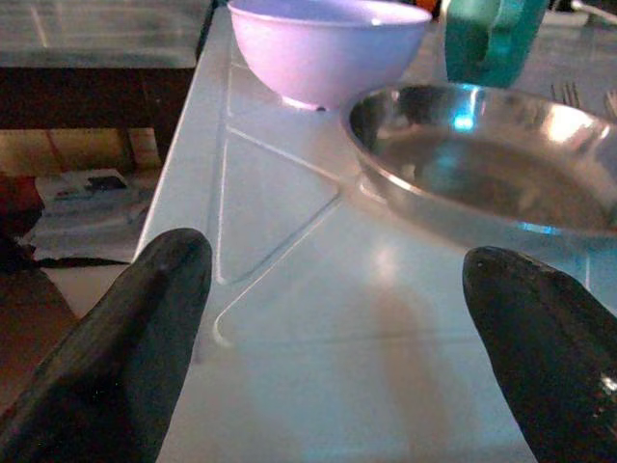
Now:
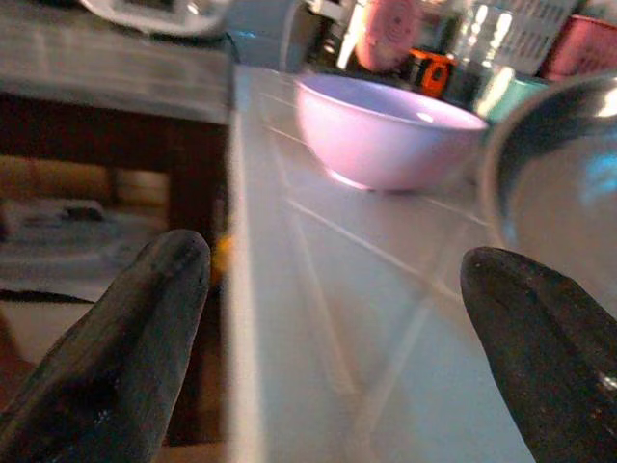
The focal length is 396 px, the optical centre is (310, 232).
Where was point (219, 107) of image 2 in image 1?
[190, 51]
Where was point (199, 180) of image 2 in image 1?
hidden
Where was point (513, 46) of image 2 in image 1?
out of view
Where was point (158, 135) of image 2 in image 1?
[136, 89]
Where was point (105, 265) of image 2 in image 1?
[132, 228]
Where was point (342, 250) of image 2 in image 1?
[282, 168]
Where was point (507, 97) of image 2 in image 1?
out of view
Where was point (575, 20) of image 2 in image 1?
out of view
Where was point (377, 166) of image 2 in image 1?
[320, 80]
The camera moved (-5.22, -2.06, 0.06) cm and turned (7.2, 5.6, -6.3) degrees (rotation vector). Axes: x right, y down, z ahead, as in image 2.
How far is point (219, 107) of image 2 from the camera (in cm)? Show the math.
Match in image 1: (190, 51)
Lens distortion: small
With the camera's turn undone = (190, 51) rotated by (-7.2, -5.6, 6.3) degrees = (171, 90)
Parallax in x = 171 - 219 = -48 px
Pixels from centre = 171 - 310 = -139 px
Depth = (focal length * move right - pixels from centre * move ahead) / parallax = (396 * (-5.22) - (-139) * 0.06) / (-48) = (-2067.12 - (-8.34)) / (-48) = -2058.78 / (-48) = 42.9 cm
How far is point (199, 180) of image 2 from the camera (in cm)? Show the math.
Match in image 1: hidden, so can't triangulate
Depth: about 47.4 cm
